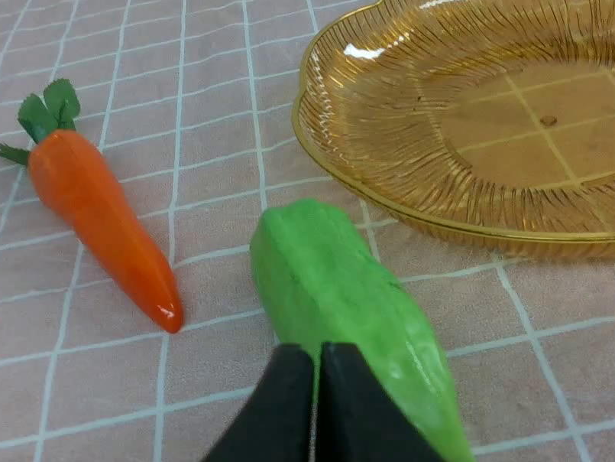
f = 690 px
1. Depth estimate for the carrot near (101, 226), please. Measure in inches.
It's roughly 12.6 in from the lens.
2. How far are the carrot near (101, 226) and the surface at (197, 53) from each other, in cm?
~19.7 cm
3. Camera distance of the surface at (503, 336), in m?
About 0.262 m from the camera.
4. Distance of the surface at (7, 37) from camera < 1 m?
yes
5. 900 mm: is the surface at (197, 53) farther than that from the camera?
no
